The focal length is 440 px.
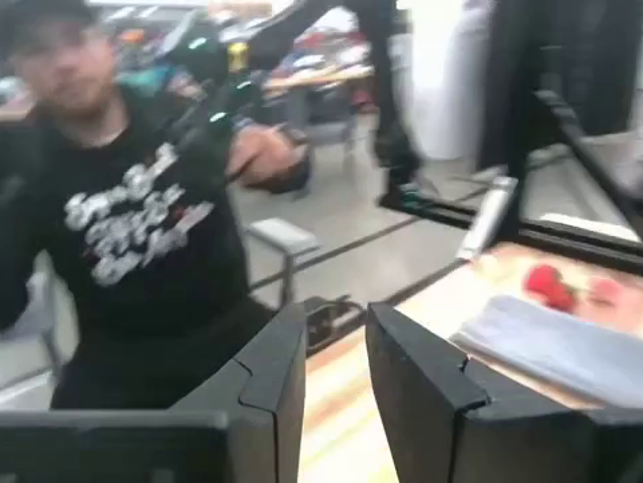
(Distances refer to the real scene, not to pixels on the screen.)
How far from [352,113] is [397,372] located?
4.660 metres

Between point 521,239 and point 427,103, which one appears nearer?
point 521,239

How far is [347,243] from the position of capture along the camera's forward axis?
2881 millimetres

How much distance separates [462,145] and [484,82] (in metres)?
0.596

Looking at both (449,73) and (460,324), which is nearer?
(460,324)

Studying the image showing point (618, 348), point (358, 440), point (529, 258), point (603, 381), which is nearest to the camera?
point (358, 440)

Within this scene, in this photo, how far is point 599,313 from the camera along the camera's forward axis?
1.786 feet

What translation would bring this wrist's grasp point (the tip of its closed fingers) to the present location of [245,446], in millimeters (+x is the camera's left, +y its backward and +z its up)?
(11, 66, -2)

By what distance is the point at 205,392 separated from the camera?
0.063 metres

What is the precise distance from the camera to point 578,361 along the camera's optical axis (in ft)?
1.470

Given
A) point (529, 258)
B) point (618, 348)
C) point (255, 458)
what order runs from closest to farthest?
point (255, 458), point (618, 348), point (529, 258)

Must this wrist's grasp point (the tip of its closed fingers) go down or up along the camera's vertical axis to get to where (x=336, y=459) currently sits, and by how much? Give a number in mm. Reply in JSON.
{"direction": "down", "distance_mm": 159}

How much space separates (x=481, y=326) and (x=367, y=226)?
2.665 m

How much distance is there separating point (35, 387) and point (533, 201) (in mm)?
1929

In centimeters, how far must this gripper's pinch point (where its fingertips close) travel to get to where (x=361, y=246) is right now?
274.9

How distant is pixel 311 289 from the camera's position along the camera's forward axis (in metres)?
2.331

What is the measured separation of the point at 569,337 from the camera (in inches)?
18.98

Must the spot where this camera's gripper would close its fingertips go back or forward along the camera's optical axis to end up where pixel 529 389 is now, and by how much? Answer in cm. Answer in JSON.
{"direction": "back", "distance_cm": 4.4}

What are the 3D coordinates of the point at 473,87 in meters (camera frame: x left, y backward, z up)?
(-1.426, -4.172, 1.448)

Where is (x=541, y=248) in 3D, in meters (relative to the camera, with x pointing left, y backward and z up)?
(-0.350, -0.712, -0.012)

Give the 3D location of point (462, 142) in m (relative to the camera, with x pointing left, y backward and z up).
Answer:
(-1.374, -4.328, 0.964)

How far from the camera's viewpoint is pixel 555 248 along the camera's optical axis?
697 millimetres

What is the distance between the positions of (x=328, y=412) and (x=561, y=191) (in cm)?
53.6

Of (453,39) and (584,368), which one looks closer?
(584,368)

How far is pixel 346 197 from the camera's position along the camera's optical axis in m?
3.776

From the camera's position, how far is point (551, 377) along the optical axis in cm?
42.7

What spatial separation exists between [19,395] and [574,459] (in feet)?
6.983
